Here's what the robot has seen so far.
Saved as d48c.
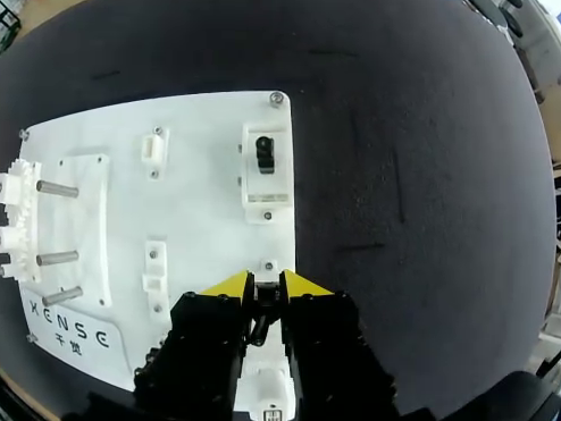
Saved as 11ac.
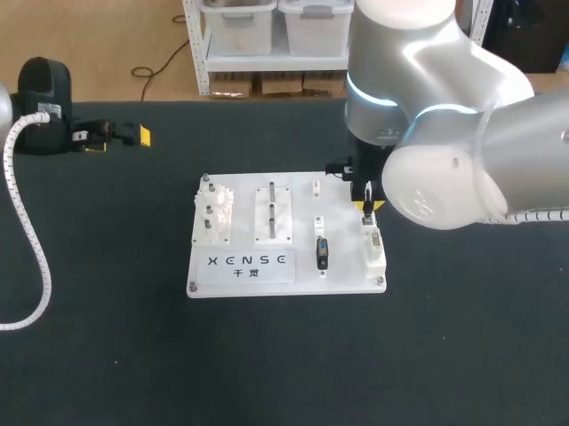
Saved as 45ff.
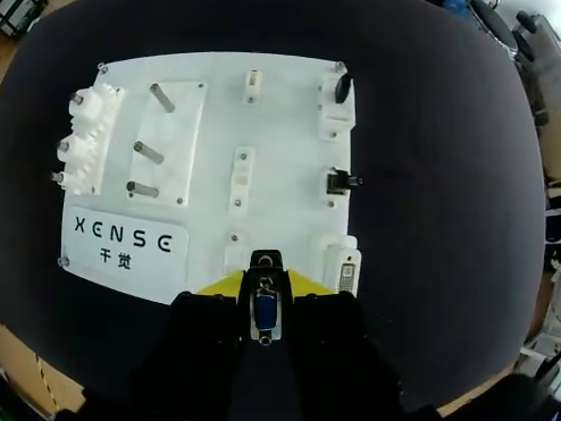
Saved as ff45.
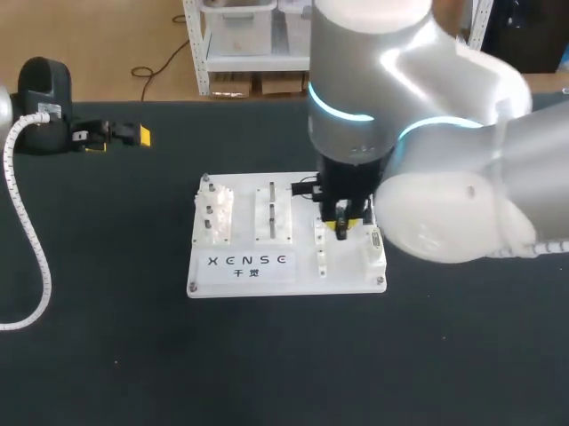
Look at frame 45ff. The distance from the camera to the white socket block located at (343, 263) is 14.4 centimeters.
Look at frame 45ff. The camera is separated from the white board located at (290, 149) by 20.3 centimeters.
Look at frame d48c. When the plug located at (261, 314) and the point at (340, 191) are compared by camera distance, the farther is the point at (340, 191).
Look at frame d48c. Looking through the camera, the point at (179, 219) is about 15.0 centimeters away.
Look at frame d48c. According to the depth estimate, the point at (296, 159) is 16.4 centimeters from the camera.
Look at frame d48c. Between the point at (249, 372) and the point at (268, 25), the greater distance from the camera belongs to the point at (268, 25).
